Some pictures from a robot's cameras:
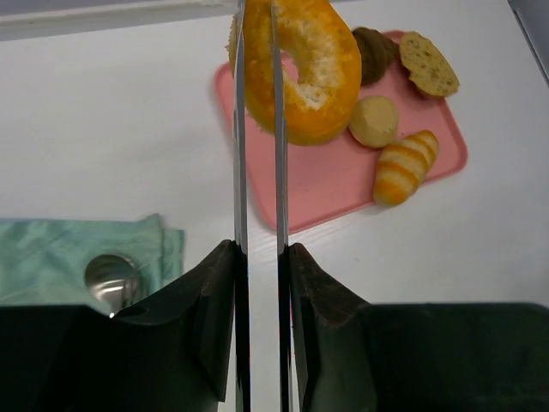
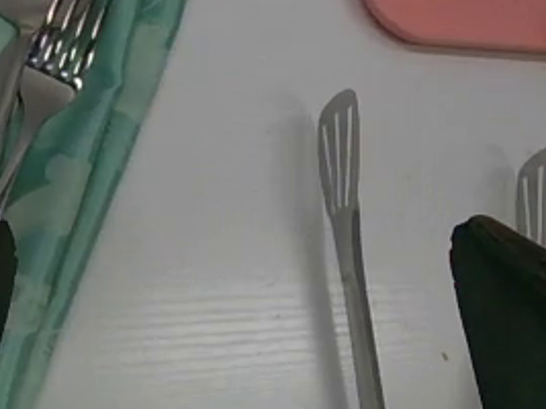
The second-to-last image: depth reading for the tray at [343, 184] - 41 cm
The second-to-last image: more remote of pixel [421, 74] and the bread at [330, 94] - Pixel [421, 74]
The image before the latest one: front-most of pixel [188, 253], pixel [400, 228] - Pixel [188, 253]
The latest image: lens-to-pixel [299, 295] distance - 36 cm
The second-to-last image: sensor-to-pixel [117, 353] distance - 4 cm
